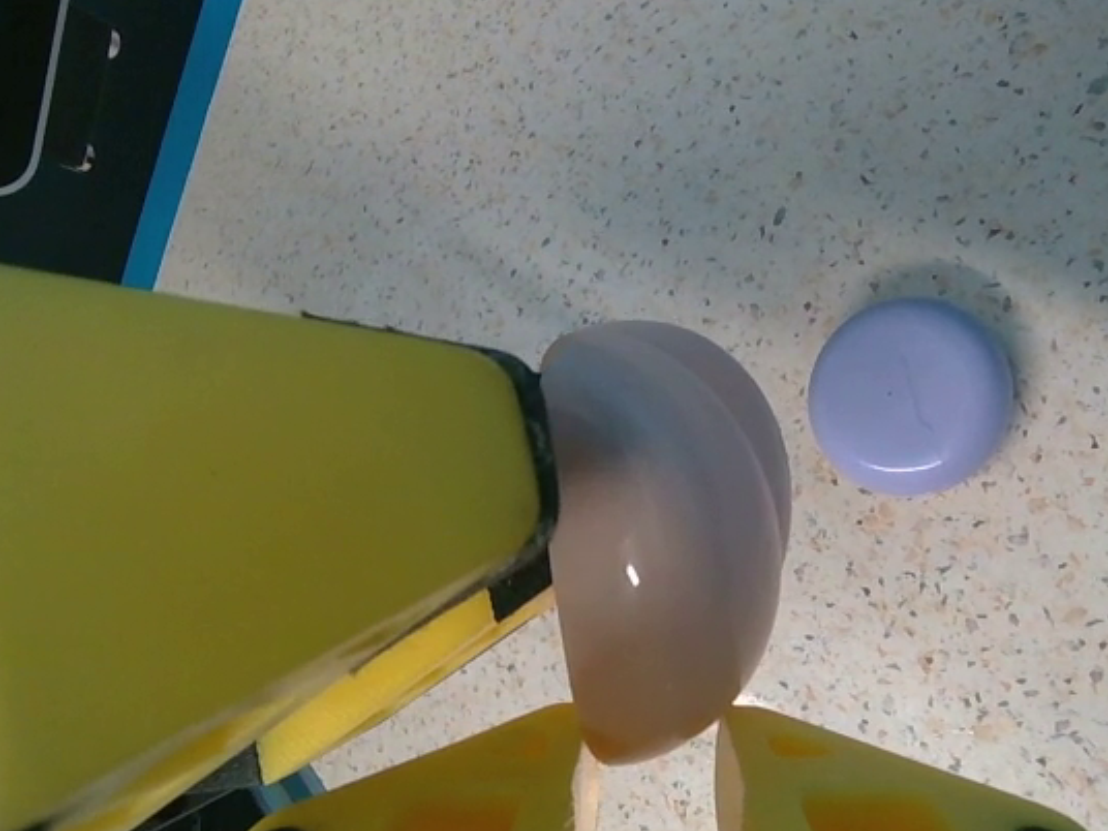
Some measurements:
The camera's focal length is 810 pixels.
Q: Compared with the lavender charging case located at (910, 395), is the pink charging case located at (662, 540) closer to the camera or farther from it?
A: closer
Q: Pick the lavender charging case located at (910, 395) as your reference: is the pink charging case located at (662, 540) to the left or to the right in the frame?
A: left
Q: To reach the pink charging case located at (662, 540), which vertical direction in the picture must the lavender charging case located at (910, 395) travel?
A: down
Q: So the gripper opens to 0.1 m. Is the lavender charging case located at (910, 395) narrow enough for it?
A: yes
